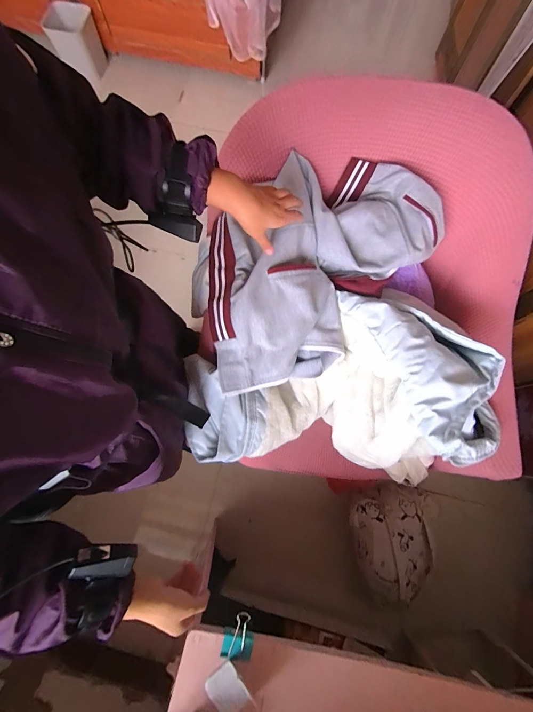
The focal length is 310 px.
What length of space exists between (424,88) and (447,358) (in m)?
0.513

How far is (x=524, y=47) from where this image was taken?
36.53 inches

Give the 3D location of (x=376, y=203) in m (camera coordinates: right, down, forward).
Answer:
(0.228, -0.315, 0.634)

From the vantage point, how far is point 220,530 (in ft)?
4.353

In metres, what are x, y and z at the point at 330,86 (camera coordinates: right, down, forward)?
(0.121, -0.511, 0.581)

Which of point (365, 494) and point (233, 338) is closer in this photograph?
point (233, 338)

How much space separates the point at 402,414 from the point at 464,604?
1.103m

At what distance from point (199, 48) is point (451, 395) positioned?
218.7 cm

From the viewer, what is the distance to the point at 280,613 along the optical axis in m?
1.071

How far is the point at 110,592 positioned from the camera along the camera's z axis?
371mm

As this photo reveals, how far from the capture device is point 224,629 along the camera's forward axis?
52.2 cm

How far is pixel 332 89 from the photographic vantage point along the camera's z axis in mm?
582

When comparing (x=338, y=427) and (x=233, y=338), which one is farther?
(x=338, y=427)

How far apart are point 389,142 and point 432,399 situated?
1.731 ft

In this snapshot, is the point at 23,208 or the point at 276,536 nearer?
the point at 23,208

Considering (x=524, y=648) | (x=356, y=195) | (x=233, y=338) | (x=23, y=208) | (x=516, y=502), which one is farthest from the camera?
(x=516, y=502)

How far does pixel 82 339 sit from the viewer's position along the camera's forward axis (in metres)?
0.244

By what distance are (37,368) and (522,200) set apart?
859mm

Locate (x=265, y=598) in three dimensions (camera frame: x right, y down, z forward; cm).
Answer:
(-0.3, 88.0, 111.6)

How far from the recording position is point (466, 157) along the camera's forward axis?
2.015 feet

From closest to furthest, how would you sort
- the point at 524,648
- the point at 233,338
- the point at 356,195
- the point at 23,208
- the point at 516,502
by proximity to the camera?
the point at 23,208, the point at 233,338, the point at 356,195, the point at 524,648, the point at 516,502

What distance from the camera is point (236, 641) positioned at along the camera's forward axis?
50.5cm

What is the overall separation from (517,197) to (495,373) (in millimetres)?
381
